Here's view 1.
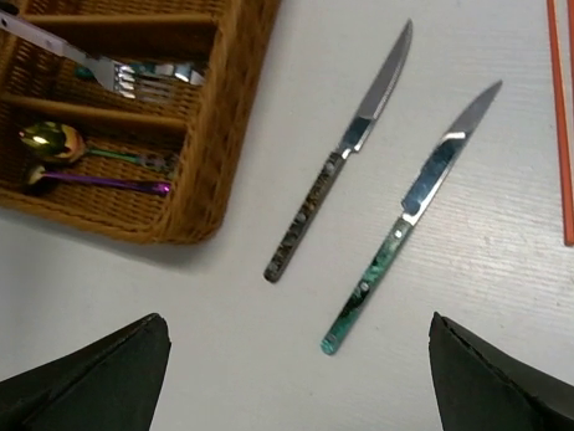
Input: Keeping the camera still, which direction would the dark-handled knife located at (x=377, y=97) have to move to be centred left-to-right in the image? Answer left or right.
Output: left
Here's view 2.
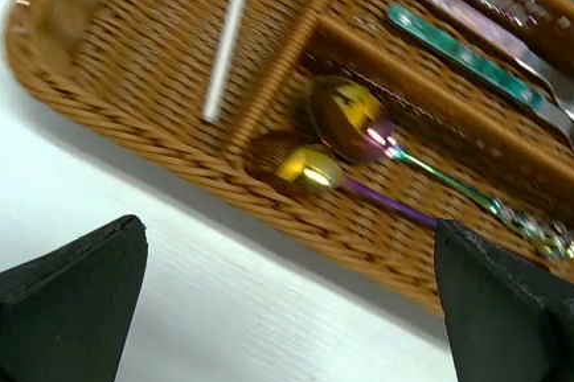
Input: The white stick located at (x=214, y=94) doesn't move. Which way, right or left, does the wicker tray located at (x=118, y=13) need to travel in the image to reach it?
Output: right
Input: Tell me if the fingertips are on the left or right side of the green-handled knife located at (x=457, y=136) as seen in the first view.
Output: left
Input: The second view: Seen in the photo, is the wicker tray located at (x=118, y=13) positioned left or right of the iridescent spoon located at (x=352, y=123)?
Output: left
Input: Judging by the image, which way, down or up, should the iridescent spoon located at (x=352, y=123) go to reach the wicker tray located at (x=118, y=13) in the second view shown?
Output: up
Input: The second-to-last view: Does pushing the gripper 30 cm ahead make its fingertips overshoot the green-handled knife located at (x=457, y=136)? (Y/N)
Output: Y
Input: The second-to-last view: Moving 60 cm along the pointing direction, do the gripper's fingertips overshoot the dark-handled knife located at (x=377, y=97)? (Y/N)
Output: Y
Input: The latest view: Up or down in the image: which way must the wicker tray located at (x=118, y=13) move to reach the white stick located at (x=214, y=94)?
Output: down
